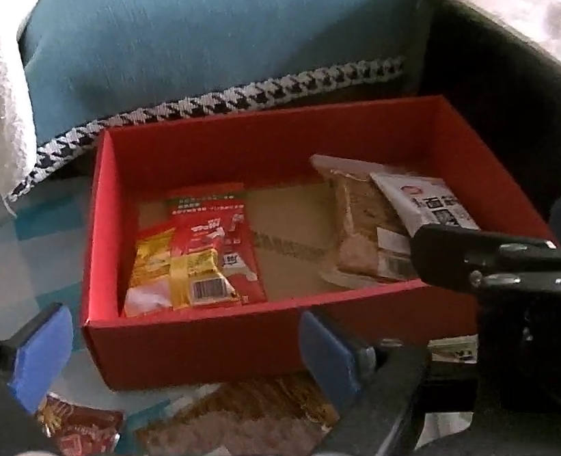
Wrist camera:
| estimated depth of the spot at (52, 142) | 340 millimeters. |
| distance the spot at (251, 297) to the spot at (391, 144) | 186 millimeters. |
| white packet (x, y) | (426, 199) |
